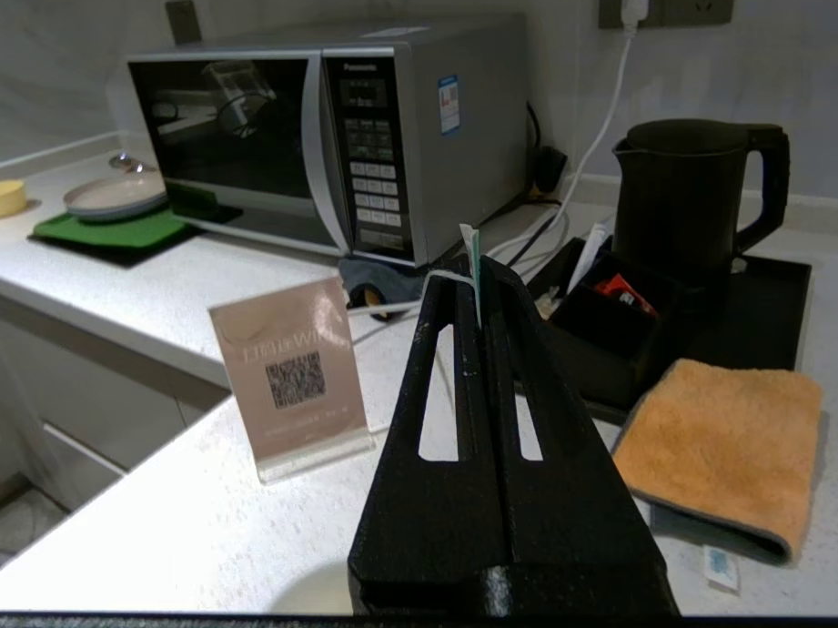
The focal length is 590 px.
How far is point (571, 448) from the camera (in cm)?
8.6
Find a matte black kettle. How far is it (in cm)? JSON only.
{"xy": [682, 156], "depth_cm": 56.3}
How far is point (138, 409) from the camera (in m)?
0.890
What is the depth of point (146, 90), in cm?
83.8
